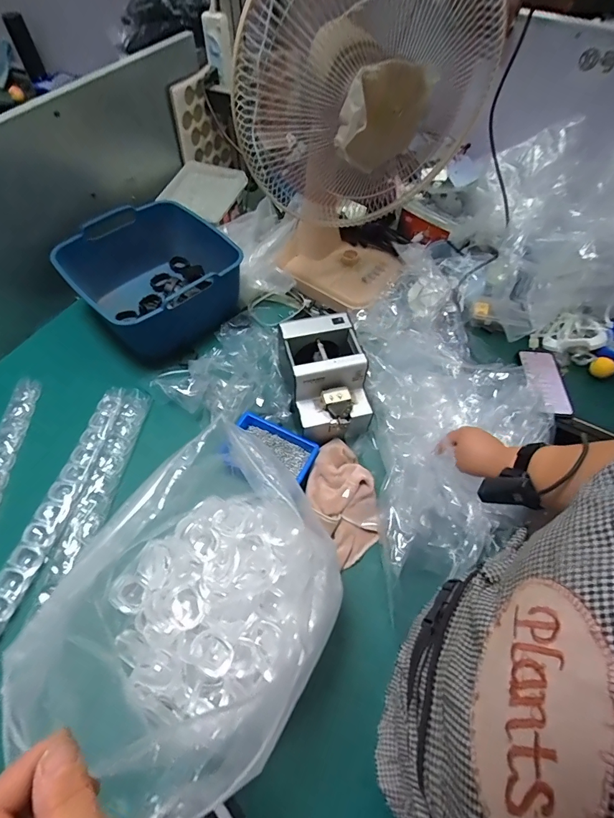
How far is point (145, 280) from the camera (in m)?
0.75
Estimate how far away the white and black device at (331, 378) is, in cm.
67.0
